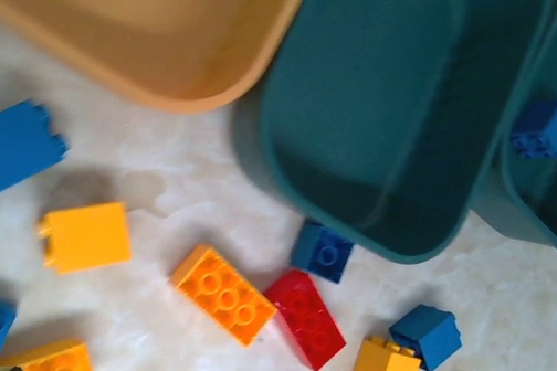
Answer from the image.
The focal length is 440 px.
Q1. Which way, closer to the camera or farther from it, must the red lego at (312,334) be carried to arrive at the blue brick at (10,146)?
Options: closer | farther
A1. closer

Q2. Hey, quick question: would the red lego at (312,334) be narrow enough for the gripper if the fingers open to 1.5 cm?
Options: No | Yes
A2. No

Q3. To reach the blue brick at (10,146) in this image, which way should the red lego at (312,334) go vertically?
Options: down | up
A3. up

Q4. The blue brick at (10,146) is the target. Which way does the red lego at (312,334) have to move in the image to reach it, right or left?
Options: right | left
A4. left

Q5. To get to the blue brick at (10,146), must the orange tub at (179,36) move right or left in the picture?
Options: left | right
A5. left

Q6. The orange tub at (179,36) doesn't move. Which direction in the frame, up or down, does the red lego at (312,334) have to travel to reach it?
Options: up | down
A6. up

